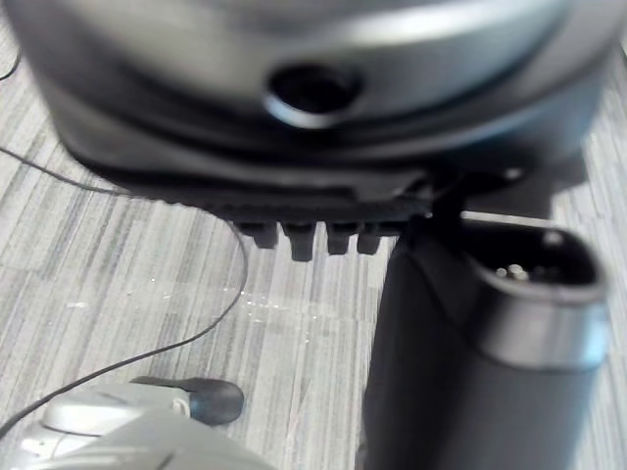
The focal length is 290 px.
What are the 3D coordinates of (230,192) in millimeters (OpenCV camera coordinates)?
(-17, -11, 53)

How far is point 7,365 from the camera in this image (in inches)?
18.30

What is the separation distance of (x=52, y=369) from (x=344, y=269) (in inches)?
21.47

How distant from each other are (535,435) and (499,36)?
0.194 feet

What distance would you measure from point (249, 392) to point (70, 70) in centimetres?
57.5

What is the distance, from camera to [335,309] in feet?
2.026

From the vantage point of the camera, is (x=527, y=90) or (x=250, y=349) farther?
(x=250, y=349)

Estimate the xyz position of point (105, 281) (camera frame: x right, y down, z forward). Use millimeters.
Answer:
(-401, 49, 532)

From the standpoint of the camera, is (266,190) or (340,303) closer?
(266,190)

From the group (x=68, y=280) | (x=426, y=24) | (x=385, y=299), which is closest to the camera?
(x=426, y=24)

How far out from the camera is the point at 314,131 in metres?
0.043

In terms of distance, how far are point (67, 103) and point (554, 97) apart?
0.075m

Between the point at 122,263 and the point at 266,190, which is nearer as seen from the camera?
the point at 266,190

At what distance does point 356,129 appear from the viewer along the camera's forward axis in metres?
0.043

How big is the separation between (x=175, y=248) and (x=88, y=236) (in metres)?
0.151

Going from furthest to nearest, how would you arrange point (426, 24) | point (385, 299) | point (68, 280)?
point (68, 280)
point (385, 299)
point (426, 24)

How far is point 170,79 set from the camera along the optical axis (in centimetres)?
4.0

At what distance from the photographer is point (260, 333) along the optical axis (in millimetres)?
566

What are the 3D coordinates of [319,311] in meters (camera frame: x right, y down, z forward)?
(-0.012, 0.121, 0.608)

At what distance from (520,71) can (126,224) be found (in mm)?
663

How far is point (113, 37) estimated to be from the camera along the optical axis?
3.8 centimetres

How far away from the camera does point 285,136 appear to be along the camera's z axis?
4.4 cm

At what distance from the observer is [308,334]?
0.591 meters
